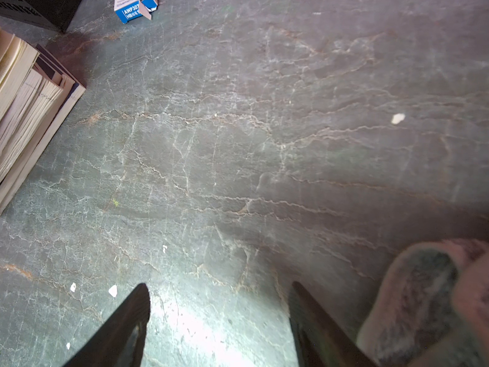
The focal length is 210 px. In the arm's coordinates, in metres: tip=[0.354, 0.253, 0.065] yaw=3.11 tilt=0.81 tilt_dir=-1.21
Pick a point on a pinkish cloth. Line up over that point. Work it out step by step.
Pinkish cloth: pixel (425, 304)
Where the gripper would land: (246, 279)
Offset right in the image ≈ 0.094 m
Offset up in the image ≈ -0.005 m
Image right, in the arm's axes = (cos(yaw), sin(yaw)) = (cos(3.11), sin(3.11)) = (-1.000, 0.032)
Image up, in the arm's axes = (-sin(yaw), cos(yaw)) = (-0.032, -1.000)
Move = offset right × image right + offset up × image up = 0.094 × (-1.000, 0.032) + (-0.005) × (-0.032, -1.000) = (-0.094, 0.008) m
Goal = tip + move = (0.354, 0.253) + (-0.094, 0.008) = (0.260, 0.261) m
Distance to move = √((-0.094)² + 0.008²) = 0.094 m
Lined up before moving (within 0.02 m)? 0.094 ≥ 0.02, so no
